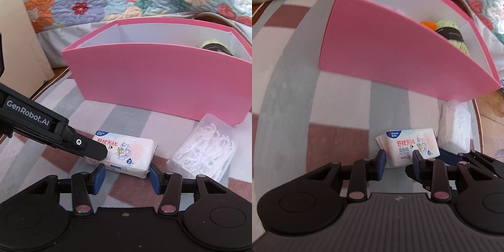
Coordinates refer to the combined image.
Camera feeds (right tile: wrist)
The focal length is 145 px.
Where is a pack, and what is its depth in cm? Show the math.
Position in the image: (408, 147)
Endpoints: (403, 129), (412, 162)
Apparent size = √((412 − 403)² + (162 − 129)²) = 34 px
True size ≈ 3.9 cm
Depth = focal length × true size ÷ apparent size = 145 × 3.9 ÷ 34 = 16.6 cm
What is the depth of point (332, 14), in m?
0.08
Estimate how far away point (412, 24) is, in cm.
10.2
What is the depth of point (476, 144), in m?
0.31
